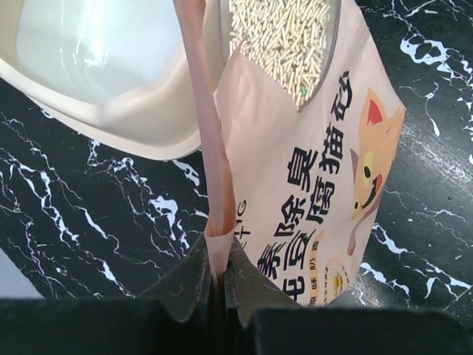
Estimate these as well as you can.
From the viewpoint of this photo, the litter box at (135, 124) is 28.0 cm away.
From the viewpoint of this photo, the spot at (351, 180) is 22.8 cm away.
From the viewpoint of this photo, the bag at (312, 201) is 19.8 cm away.
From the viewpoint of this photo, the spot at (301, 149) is 17.9 cm away.
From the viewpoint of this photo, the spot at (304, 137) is 18.0 cm away.
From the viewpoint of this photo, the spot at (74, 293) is 47.7 cm away.
